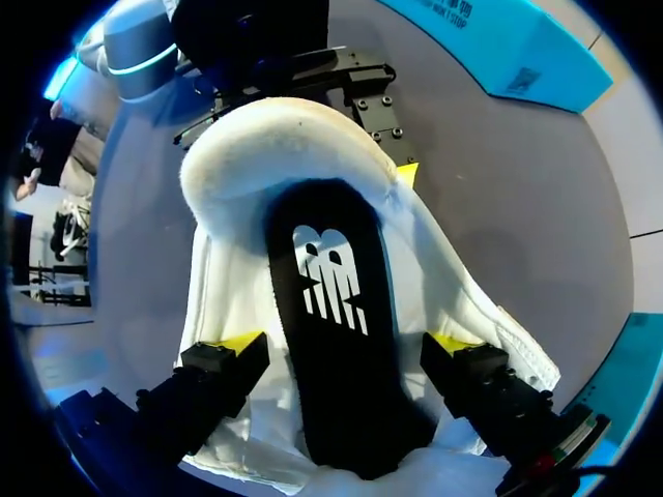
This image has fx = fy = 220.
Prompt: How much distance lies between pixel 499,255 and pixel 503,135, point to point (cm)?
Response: 12.6

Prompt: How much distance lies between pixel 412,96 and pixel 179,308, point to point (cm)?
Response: 28.7

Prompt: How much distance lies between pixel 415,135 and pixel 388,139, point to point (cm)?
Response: 7.8

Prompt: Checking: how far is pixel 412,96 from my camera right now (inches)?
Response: 6.2

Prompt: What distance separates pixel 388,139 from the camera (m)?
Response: 0.097

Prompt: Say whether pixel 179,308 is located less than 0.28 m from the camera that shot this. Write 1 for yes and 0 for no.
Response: 1

